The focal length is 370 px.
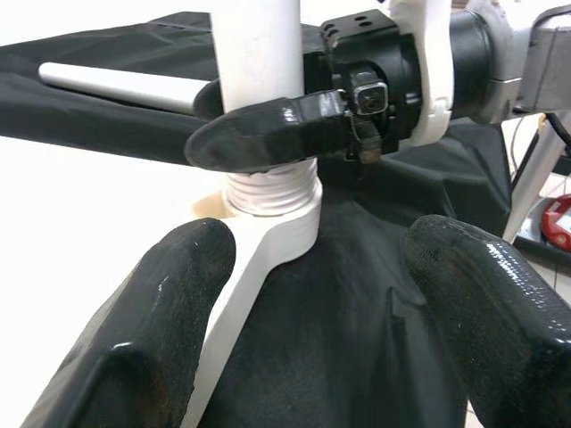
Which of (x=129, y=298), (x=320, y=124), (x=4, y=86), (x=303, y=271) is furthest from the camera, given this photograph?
(x=4, y=86)

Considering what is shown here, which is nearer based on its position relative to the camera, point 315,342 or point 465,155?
point 315,342

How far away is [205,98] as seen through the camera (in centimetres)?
20.2

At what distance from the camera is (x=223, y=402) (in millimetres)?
136

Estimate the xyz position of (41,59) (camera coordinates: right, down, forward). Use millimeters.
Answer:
(-265, -165, 384)

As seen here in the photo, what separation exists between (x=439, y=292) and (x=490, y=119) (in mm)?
116

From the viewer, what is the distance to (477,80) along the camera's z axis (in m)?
0.148

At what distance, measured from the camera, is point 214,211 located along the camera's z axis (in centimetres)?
19.0

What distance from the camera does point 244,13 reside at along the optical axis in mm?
140

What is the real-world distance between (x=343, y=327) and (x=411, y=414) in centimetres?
4.4

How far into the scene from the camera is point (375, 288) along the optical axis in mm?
178

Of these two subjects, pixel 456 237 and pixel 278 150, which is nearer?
pixel 456 237

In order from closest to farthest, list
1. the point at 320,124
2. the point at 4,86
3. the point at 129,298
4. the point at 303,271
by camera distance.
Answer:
1. the point at 129,298
2. the point at 320,124
3. the point at 303,271
4. the point at 4,86

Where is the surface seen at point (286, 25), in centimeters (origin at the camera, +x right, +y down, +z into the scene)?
(-0.1, -7.5, 14.3)

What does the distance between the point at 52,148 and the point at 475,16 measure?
0.923 feet

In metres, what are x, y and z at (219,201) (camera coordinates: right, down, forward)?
(-0.037, -0.006, 0.192)

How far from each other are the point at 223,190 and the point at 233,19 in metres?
0.080

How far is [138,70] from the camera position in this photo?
390 mm

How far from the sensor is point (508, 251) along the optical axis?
69 mm

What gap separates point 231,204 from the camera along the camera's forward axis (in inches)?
7.08

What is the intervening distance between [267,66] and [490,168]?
17.1 centimetres

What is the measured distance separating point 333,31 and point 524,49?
0.076 meters
